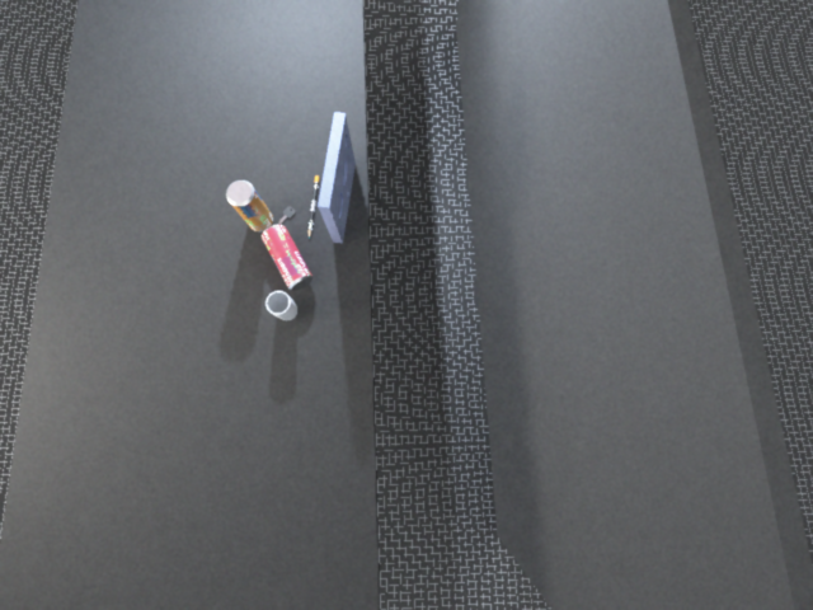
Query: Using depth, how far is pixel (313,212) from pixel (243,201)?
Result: approximately 167 mm
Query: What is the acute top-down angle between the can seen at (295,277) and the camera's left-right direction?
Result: approximately 60°
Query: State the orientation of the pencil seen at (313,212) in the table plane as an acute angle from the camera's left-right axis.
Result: approximately 85°
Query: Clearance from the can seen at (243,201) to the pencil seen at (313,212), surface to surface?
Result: approximately 78 mm
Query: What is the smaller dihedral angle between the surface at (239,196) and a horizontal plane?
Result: approximately 2°
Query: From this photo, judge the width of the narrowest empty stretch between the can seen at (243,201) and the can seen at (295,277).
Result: approximately 20 mm
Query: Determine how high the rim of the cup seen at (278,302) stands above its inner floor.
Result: approximately 68 mm
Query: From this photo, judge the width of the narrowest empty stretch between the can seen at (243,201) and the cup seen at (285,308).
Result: approximately 161 mm
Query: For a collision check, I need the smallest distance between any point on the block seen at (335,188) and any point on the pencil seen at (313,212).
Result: approximately 48 mm
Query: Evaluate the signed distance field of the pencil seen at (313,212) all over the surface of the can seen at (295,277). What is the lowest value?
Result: approximately 35 mm
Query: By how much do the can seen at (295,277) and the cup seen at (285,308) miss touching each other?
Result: approximately 18 mm
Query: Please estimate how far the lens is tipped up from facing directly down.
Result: approximately 13°
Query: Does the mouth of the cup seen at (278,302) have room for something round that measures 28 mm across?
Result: yes
